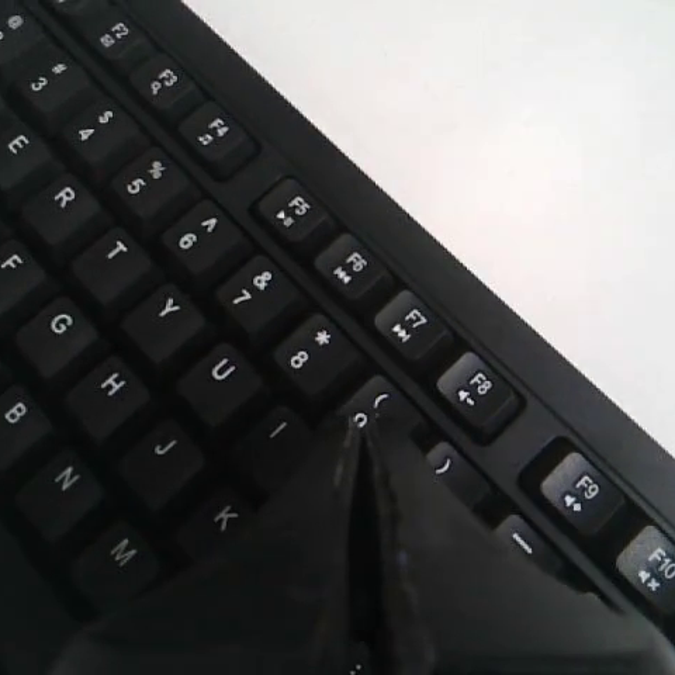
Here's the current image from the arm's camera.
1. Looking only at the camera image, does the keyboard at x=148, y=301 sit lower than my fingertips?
No.
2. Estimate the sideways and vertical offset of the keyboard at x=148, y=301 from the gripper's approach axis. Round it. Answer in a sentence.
The in-plane displacement from the gripper axis to the keyboard at x=148, y=301 amounts to 5 centimetres to the left and 2 centimetres up.
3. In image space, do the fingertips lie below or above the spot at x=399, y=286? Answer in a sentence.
In the picture, the fingertips are below the spot at x=399, y=286.
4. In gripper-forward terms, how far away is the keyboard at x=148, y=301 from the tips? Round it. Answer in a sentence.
The keyboard lies ahead of the gripper tips, along the gripper axis, by 4 centimetres.
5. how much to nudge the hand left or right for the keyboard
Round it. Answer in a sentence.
To be in line with the keyboard, the fingertips should slide 5 centimetres to the left.
